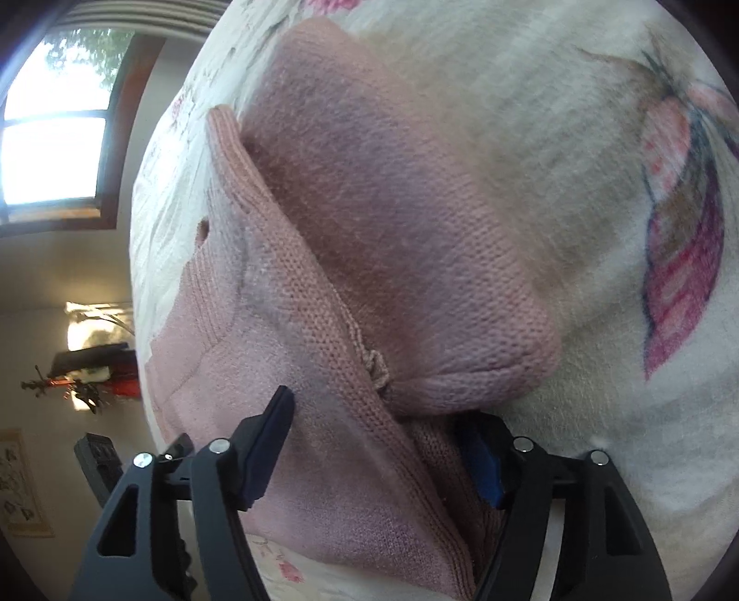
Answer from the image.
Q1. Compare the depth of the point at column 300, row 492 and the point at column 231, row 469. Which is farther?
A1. point at column 300, row 492

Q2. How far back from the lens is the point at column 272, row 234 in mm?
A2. 78

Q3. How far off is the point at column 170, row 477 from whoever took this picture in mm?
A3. 57

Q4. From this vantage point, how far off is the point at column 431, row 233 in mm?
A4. 60

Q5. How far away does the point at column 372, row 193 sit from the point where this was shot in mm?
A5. 66

